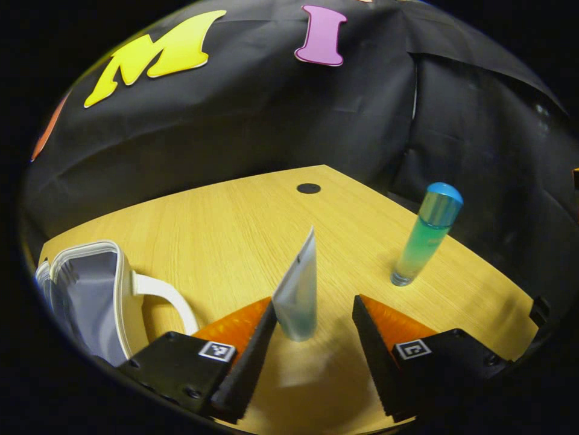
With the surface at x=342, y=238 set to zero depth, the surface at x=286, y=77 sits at 0.081 meters.
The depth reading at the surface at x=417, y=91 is 0.420 meters.
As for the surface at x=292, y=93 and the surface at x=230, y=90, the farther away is the surface at x=292, y=93.
